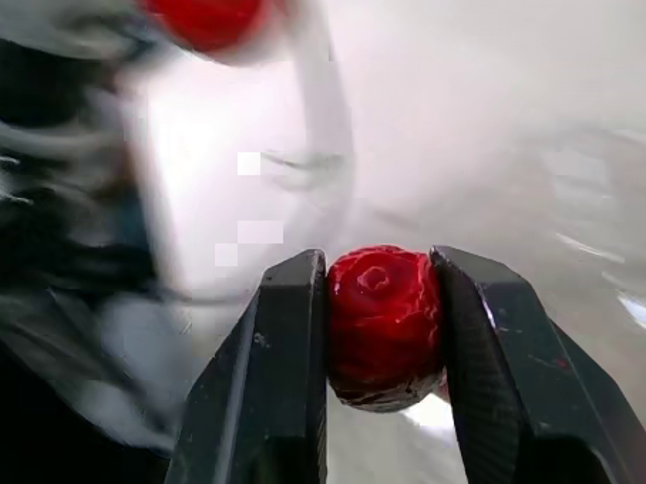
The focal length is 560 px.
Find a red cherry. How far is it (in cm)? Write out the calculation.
Pixel: (383, 288)
Opposite edges: (384, 246), (384, 412)
Size in the image = 412 - 246 = 166 px
Actual size: about 2.6 cm
Depth = focal length * actual size / size in the image = 560 * 2.6 / 166 = 8.8 cm
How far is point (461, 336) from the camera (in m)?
0.08
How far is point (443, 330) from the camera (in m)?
0.09
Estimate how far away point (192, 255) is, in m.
0.40
